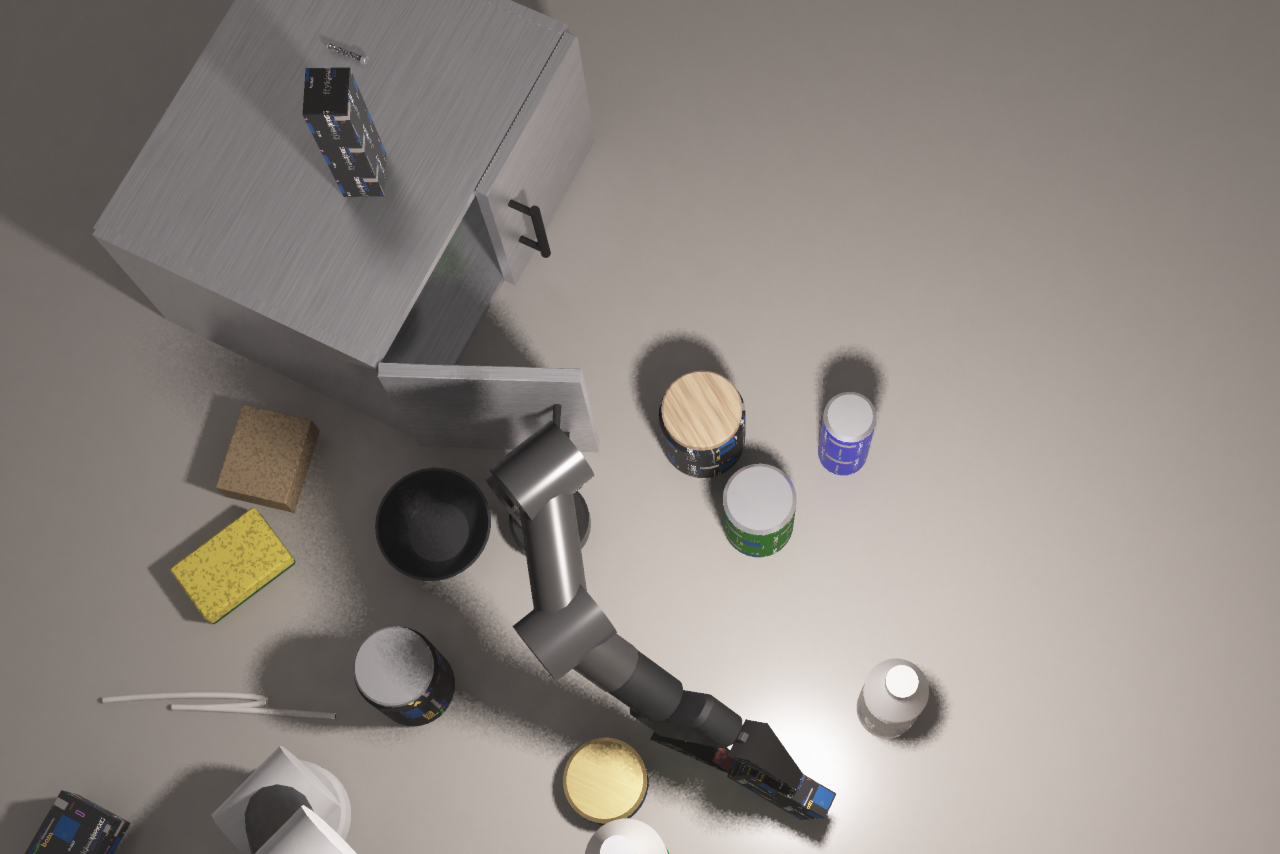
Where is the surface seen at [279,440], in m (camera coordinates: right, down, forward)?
(-0.385, 0.014, 1.903)

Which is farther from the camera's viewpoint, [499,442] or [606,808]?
[499,442]

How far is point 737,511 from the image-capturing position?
1.784m

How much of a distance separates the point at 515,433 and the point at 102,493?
464mm

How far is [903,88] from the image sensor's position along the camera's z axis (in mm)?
2032

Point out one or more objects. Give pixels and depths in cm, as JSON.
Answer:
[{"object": "sponge", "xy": [232, 566], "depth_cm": 187.8}, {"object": "bolt", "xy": [348, 53], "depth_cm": 180.0}]

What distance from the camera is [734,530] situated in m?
1.806

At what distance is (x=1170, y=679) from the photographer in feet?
5.981

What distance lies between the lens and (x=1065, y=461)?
189.5 cm

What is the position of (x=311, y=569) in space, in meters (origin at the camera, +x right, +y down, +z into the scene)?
(-0.350, 0.152, 1.903)

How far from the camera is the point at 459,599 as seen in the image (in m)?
1.885

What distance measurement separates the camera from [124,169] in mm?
2052

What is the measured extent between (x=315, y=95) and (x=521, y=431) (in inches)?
17.08

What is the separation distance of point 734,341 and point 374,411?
0.398 meters

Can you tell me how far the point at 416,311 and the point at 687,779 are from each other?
58.9cm

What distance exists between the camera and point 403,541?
189.8 cm

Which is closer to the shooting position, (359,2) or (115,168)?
(359,2)

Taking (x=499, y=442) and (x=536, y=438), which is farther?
(x=499, y=442)
